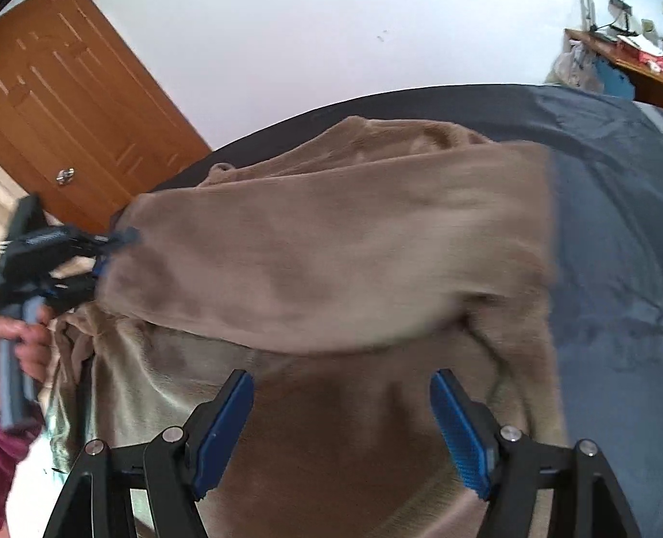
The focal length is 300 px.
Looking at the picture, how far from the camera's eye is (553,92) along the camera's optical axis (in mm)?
264

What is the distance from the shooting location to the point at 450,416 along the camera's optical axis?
0.085 metres

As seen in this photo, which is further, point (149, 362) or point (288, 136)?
point (288, 136)

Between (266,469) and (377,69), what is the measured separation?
1437mm

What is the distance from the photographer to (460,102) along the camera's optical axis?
0.991ft

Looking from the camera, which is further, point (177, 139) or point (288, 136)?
point (177, 139)

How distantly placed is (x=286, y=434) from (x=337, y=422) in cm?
3.7

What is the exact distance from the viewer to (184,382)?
0.220m

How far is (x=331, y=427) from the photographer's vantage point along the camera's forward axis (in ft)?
0.539

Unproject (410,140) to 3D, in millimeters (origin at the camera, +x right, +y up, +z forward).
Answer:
(79, 133, 277)

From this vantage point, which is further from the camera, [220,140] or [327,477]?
[220,140]

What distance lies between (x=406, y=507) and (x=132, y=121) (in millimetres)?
1675

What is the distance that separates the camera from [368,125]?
301mm

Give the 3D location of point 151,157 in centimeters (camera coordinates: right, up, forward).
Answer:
(-91.1, 58.5, 124.0)

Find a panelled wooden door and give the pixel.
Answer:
(72,112)

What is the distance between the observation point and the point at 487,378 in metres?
0.145

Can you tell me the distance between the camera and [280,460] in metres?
0.163

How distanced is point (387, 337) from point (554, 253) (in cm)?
13.9
